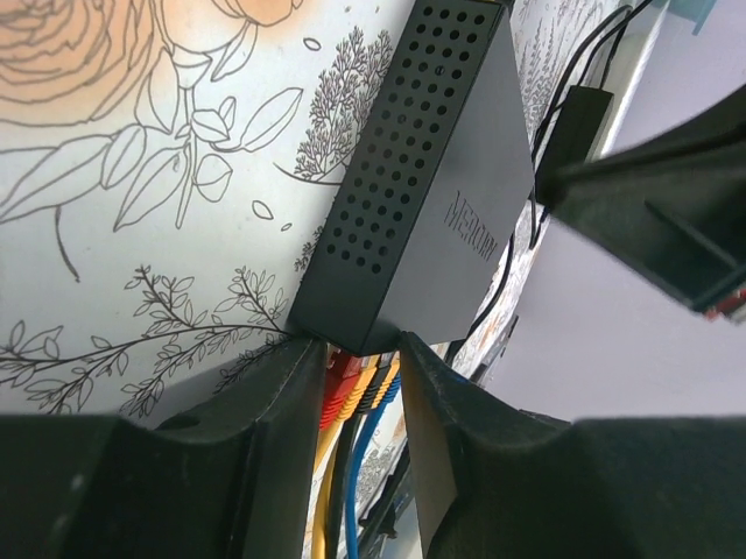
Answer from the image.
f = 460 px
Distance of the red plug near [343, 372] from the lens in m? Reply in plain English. The image puts the red plug near [343, 372] at a depth of 0.15 m.
